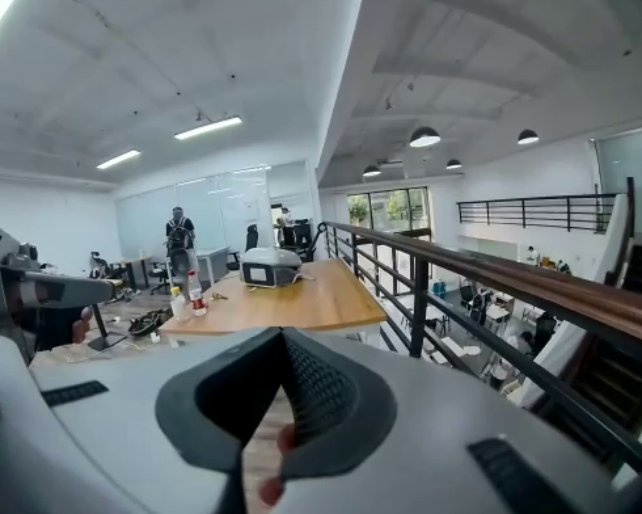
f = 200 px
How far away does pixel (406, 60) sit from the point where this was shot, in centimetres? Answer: 226.6
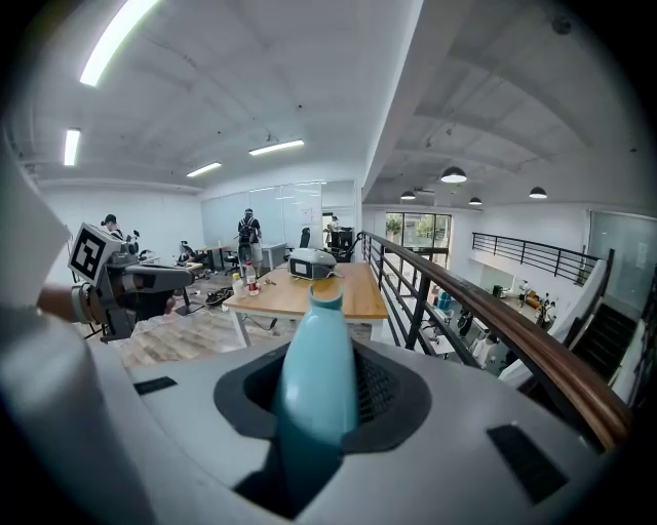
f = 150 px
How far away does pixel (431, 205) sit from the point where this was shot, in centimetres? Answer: 542.2
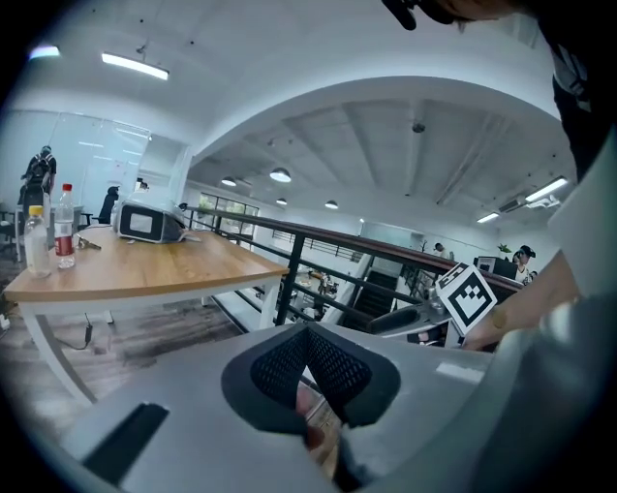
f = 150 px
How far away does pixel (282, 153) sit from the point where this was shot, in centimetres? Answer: 436.6
